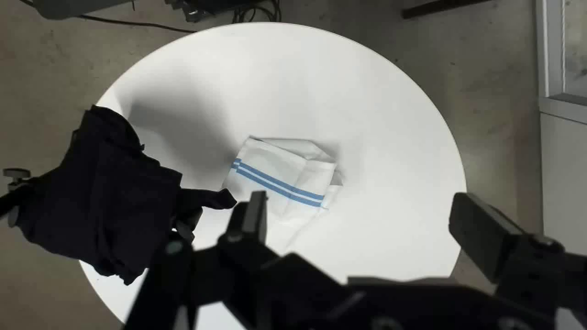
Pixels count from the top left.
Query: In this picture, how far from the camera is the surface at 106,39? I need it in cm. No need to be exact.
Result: Its depth is about 133 cm.
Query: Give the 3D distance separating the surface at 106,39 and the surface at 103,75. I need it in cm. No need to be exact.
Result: Roughly 14 cm in a straight line.
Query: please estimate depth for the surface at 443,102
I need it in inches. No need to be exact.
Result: Roughly 52 in.
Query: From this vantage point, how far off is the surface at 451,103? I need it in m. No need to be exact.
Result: Close to 1.33 m.
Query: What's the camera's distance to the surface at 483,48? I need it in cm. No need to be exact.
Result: Its depth is about 127 cm.
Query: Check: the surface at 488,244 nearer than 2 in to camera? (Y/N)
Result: N.
